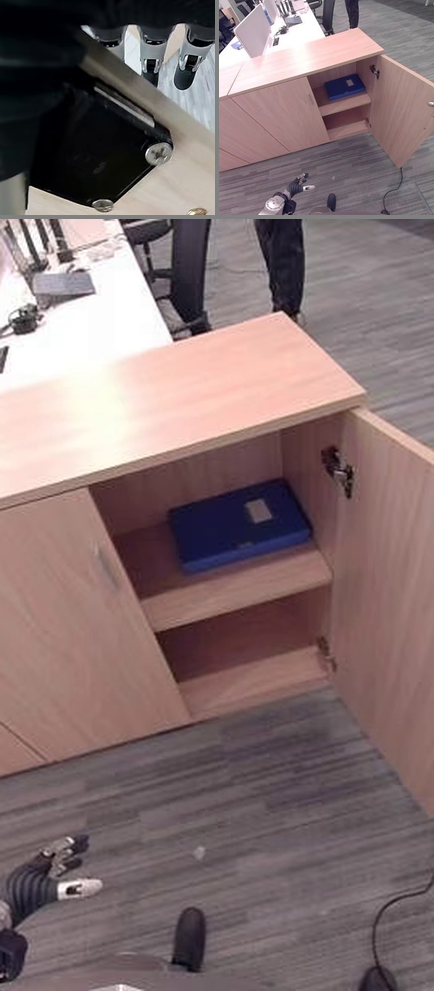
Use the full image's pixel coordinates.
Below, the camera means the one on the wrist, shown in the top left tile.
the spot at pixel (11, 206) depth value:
71 millimetres
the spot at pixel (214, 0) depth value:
74 millimetres
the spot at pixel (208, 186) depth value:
118 millimetres
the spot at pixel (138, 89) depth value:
90 millimetres
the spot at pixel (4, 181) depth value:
62 millimetres
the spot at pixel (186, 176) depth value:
113 millimetres
